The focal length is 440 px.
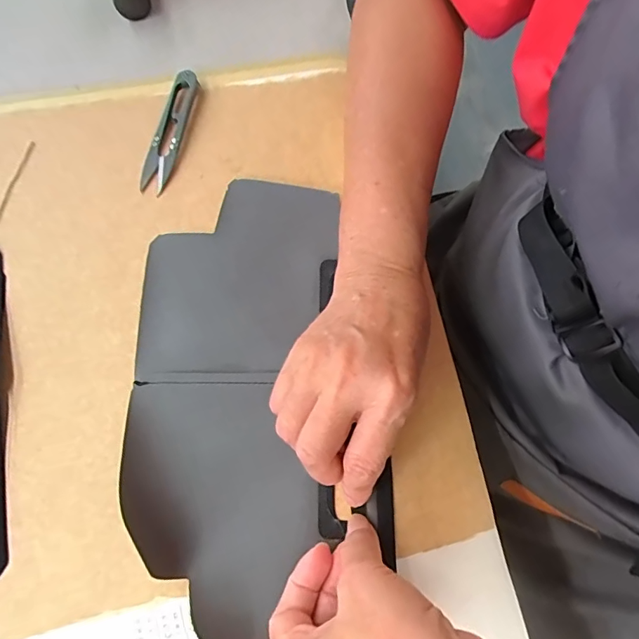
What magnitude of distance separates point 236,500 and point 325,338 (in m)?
0.116

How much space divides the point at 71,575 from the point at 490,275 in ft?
1.079

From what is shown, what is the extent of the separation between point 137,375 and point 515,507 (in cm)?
31.9

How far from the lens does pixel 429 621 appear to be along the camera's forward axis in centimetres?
16.7

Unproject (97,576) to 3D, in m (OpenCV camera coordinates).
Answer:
(-0.128, 0.149, 0.254)

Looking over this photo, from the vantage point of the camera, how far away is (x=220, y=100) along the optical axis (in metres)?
0.351

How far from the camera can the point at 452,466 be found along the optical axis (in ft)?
0.913

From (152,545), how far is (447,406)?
0.199m

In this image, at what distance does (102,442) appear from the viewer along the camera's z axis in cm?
27.6

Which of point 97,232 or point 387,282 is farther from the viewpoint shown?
point 97,232

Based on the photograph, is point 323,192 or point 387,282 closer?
point 387,282

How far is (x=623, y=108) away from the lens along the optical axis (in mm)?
184

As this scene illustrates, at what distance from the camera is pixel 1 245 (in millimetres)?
310

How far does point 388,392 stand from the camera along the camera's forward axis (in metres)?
0.219

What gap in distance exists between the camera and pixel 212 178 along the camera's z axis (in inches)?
13.02

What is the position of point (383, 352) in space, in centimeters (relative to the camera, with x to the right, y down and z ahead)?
(3.3, 1.7, 22.7)

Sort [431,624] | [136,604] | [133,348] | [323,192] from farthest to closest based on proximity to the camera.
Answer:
[323,192], [133,348], [136,604], [431,624]

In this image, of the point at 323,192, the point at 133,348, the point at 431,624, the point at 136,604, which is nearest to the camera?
the point at 431,624

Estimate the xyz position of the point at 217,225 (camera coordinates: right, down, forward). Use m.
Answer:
(-0.074, -0.068, 0.318)

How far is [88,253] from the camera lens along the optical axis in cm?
31.2

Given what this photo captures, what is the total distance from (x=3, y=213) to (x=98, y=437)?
0.182m

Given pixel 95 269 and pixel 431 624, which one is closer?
pixel 431 624

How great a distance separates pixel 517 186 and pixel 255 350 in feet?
0.779
